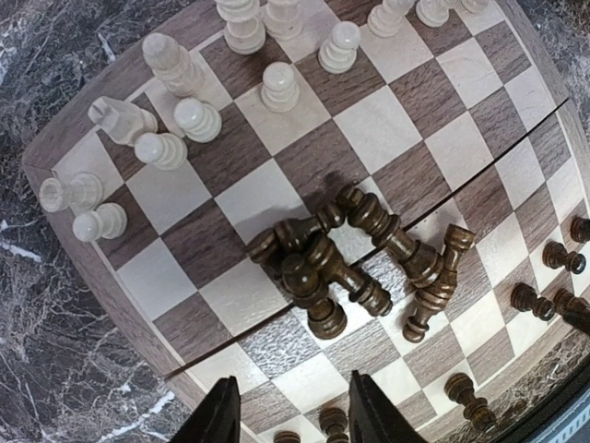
[INFO] depth of the surface at 430,288: 127 millimetres
[INFO] camera-to-surface at 64,56 distance: 143 millimetres
[INFO] measured depth of the surface at 53,62: 143 millimetres
[INFO] viewer distance to the surface at 109,41: 143 millimetres
